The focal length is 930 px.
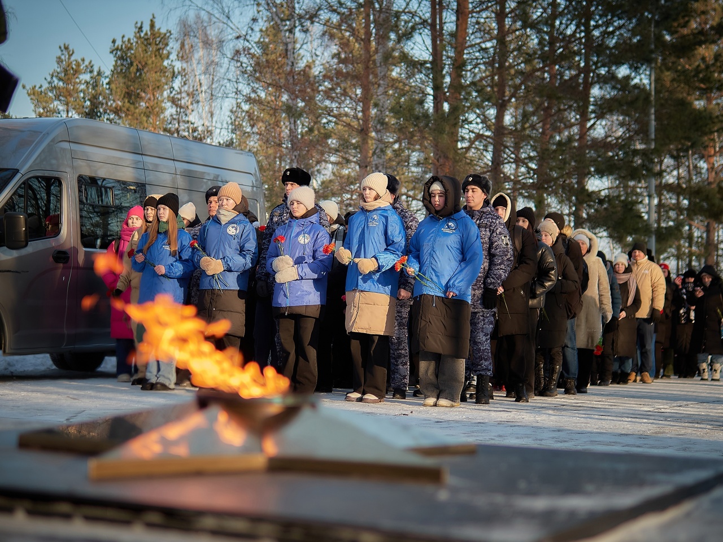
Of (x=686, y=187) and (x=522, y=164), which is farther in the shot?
(x=686, y=187)

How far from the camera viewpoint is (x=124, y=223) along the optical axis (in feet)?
36.7

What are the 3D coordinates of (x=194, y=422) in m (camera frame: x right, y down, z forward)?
(-0.48, 0.43, 2.66)

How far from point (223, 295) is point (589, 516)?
800 centimetres

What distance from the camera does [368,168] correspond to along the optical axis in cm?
2069

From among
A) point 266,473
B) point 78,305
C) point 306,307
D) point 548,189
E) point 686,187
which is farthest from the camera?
point 686,187

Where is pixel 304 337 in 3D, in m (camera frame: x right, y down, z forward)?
(-0.58, 0.67, 9.37)

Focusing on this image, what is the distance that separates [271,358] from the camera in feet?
35.6

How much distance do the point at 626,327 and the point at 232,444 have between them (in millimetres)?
12097

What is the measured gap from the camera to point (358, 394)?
31.0ft

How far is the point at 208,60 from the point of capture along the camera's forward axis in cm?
3506

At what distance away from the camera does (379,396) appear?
30.3 ft

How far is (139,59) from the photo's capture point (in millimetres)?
32094

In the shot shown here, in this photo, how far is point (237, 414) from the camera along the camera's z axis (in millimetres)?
2688

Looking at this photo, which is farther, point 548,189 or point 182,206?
point 548,189

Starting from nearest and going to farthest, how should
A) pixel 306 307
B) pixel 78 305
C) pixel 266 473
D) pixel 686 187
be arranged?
pixel 266 473 < pixel 306 307 < pixel 78 305 < pixel 686 187

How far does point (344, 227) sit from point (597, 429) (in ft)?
16.7

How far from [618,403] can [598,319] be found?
237 cm

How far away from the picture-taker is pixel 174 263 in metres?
10.1

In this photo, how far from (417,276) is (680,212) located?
22.1 meters

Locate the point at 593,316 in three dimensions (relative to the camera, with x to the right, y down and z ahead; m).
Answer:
(3.10, 0.61, 12.42)

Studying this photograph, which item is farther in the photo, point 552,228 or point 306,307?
point 552,228

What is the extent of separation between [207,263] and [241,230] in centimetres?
56
